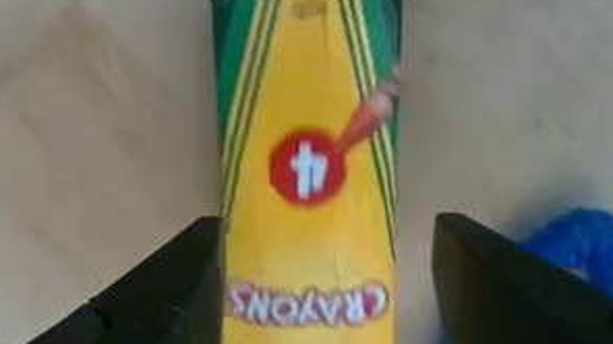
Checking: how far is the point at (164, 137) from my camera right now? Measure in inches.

5.6 inches

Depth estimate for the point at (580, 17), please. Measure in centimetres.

13.5 centimetres

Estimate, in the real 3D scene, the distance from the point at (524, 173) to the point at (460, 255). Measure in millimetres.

58 millimetres

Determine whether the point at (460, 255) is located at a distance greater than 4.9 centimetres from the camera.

yep

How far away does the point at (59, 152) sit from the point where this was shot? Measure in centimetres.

14.5 centimetres

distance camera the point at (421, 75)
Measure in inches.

5.5 inches

